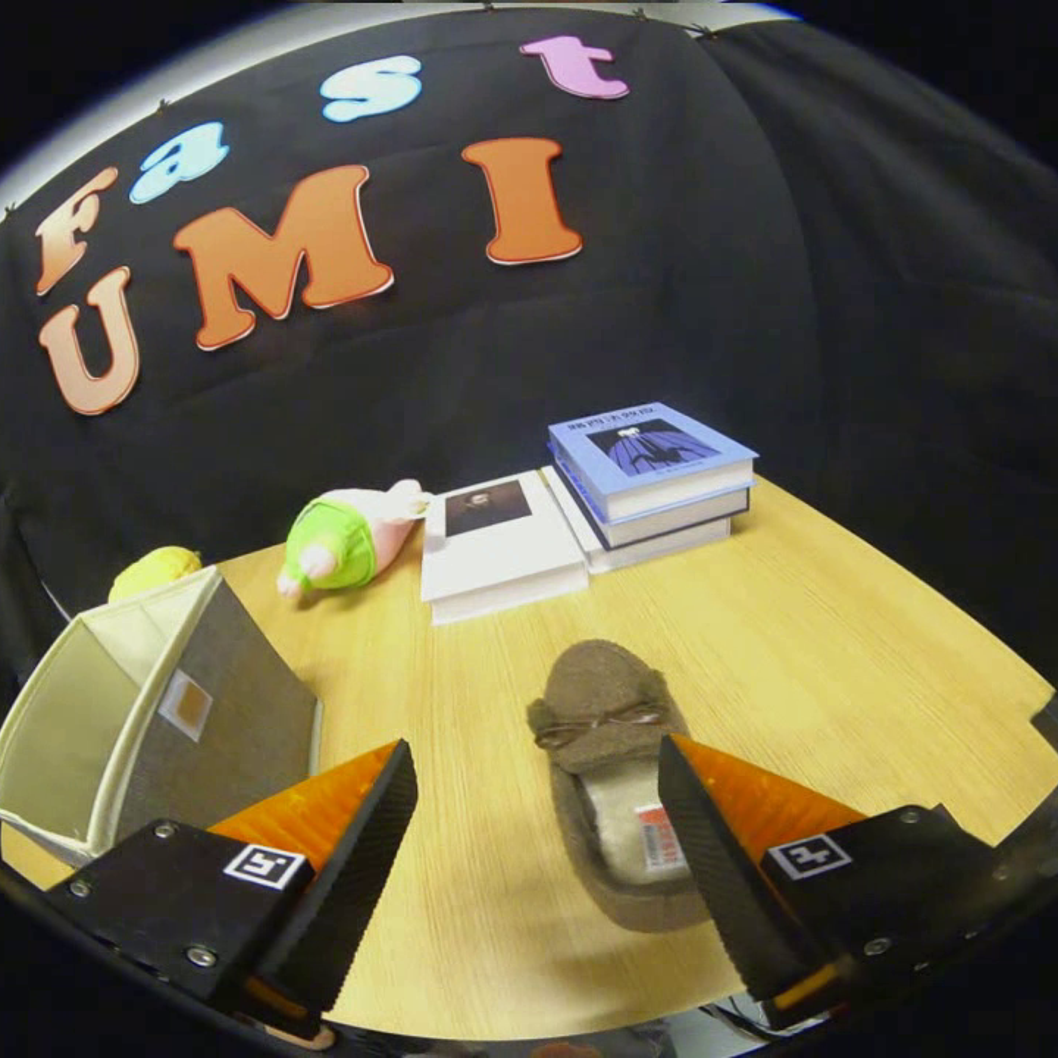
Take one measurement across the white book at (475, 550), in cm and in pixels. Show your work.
Physical size: about 16.3 cm
Endpoints: (423, 564), (567, 526)
Size in pixels = sqrt((567 - 423)^2 + (564 - 526)^2) = 149 px
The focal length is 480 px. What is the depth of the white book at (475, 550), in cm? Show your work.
Distance = focal length * physical size / size in pixels = 480 * 16.3 / 149 = 52.5 cm
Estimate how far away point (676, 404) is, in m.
0.83
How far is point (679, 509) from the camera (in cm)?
44.9
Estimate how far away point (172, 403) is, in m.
0.65
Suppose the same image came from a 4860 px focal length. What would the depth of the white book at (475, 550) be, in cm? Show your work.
Distance = focal length * physical size / size in pixels = 4860 * 16.3 / 149 = 531.7 cm
